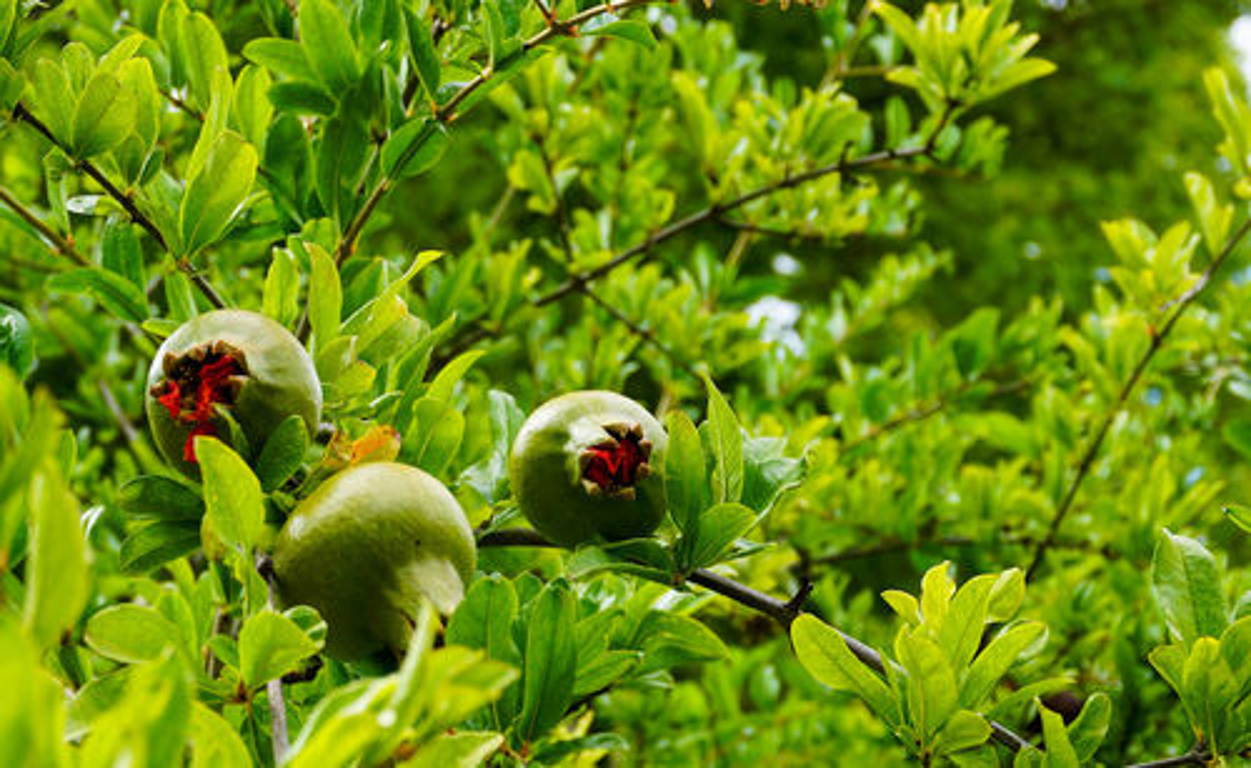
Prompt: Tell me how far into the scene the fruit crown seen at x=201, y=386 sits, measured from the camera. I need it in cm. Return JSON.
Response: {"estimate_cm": 53.6}

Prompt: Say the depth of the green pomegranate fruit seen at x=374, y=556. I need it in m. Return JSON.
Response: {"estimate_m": 0.511}

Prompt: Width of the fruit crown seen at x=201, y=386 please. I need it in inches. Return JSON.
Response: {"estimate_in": 1.0}

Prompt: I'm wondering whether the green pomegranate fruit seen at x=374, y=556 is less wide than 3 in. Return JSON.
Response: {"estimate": true}

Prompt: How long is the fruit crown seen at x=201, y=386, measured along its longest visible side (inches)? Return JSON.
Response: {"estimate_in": 1.6}

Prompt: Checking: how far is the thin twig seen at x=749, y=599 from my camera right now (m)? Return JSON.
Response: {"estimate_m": 0.562}

